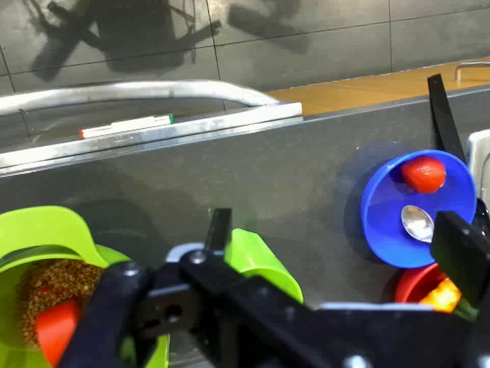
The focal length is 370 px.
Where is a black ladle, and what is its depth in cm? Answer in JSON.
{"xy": [440, 108], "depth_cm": 43.6}
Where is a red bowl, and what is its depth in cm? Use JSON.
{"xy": [420, 280], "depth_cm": 46.6}
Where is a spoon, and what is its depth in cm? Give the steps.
Location: (415, 219)
Opposite edges: (413, 237), (420, 208)
Apparent size = sqrt((420 - 413)**2 + (237 - 208)**2) = 30 px
Actual size ~ 3.7 cm
Distance = focal length * actual size / apparent size = 370 * 3.7 / 30 = 45.6 cm
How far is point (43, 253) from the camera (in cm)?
30.8
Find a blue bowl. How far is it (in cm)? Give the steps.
Location: (388, 194)
Opposite edges: (373, 251), (458, 159)
Apparent size = sqrt((458 - 373)**2 + (251 - 159)**2) = 125 px
Actual size ~ 13.8 cm
Distance = focal length * actual size / apparent size = 370 * 13.8 / 125 = 40.8 cm
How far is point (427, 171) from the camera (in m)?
0.414
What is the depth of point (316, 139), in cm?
41.8
